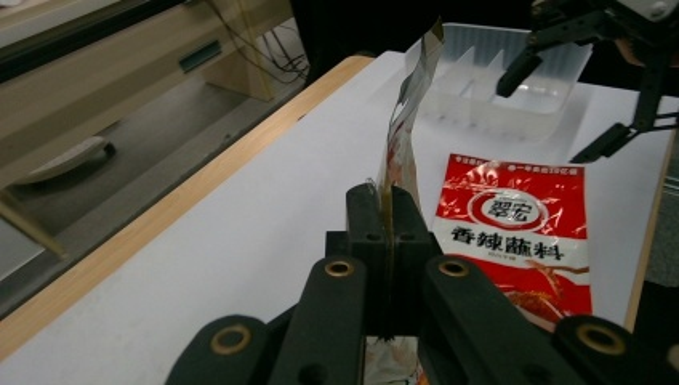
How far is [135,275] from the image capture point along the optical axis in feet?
1.402

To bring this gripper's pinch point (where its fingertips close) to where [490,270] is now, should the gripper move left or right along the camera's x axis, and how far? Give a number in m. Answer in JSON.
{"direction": "right", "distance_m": 0.139}

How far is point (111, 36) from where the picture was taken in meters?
1.201

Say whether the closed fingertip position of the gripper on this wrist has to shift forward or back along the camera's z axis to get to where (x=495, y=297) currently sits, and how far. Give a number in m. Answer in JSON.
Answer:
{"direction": "back", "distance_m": 0.051}

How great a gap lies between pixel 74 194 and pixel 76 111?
53.6cm

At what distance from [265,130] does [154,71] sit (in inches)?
39.52

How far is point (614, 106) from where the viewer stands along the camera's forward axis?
1.662ft

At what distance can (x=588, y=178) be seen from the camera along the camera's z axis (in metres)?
0.423

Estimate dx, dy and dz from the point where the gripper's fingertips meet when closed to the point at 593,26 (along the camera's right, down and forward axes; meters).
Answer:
(0.184, -0.134, 0.150)

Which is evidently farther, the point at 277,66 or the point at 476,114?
the point at 277,66

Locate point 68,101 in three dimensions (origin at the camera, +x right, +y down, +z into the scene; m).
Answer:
(-0.926, -0.308, 1.173)

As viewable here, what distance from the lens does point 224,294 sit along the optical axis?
0.391 metres

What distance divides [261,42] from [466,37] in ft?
4.963

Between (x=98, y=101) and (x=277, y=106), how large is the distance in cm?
79.5

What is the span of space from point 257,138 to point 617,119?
55.7 centimetres

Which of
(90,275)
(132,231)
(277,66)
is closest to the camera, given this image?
(90,275)

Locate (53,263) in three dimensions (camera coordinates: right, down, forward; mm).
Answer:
(-1071, 267, 1289)

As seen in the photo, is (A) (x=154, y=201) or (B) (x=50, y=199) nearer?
(A) (x=154, y=201)

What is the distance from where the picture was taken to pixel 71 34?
3.664 ft

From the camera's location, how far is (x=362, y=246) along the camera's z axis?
7.9 cm

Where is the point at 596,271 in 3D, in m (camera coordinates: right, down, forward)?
(0.254, 0.079, 0.342)

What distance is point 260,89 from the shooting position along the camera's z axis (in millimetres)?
1823

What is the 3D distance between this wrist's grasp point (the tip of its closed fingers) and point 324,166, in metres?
0.404

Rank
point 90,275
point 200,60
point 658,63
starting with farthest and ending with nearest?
point 200,60 > point 90,275 > point 658,63

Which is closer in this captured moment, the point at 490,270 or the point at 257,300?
the point at 490,270

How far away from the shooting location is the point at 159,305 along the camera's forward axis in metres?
0.393

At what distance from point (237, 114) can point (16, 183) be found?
101.5 cm
